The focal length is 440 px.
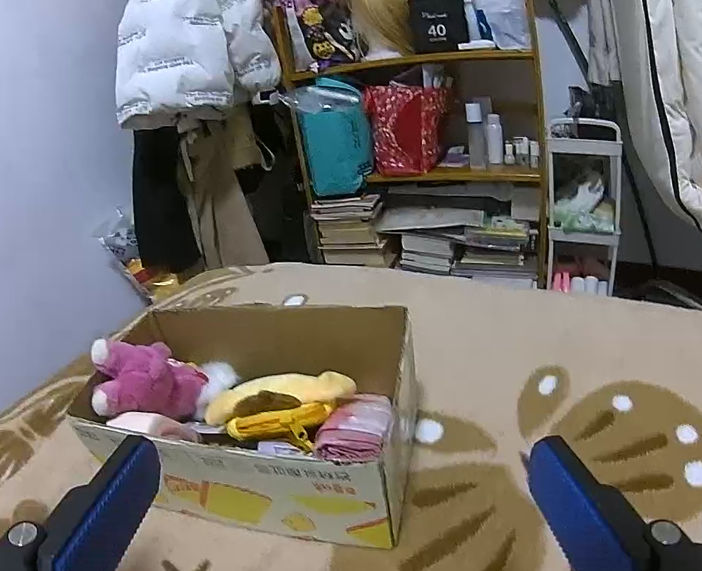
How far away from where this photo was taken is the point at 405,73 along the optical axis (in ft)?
3.527

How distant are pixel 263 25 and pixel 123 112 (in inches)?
18.03

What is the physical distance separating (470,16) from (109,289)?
1.373m

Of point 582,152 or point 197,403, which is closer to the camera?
point 197,403

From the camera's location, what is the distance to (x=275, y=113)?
1.352 meters

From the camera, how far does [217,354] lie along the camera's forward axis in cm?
39.5

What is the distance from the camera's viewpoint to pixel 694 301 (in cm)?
93.4

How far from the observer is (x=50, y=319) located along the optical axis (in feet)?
3.732

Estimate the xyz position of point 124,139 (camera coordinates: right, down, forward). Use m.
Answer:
(-0.757, -0.503, 1.286)

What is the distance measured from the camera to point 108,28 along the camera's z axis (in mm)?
1153

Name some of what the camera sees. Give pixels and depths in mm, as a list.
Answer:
- yellow plush (275, 393): 296 mm
- pink plush toy (147, 386): 317 mm
- pink rolled cloth (357, 428): 270 mm
- open cardboard box (275, 496): 250 mm

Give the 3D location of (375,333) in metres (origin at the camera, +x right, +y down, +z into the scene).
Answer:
(0.020, 0.038, 0.344)

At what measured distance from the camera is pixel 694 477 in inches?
9.65

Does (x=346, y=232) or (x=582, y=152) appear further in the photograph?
(x=346, y=232)

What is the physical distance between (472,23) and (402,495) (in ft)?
3.656

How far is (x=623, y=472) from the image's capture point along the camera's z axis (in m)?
0.274

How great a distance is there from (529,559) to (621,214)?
4.213 feet
